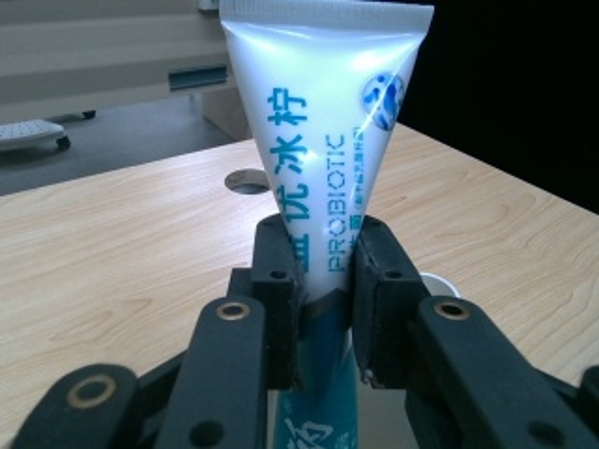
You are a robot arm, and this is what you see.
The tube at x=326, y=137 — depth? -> 0.084 meters
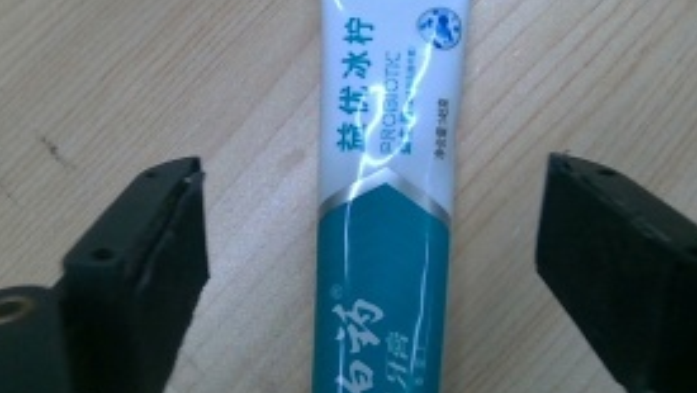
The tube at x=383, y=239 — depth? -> 0.144 meters
